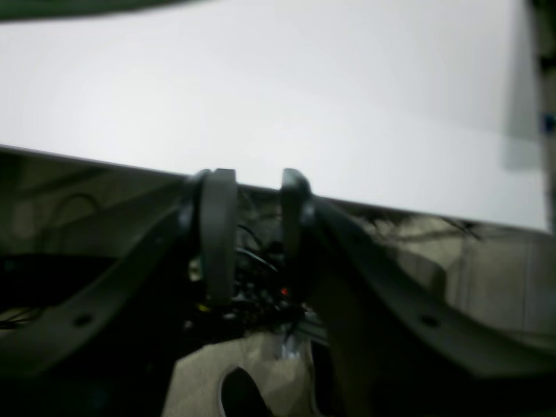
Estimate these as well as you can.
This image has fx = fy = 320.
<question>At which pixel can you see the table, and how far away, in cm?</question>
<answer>(251, 86), 16.7 centimetres</answer>
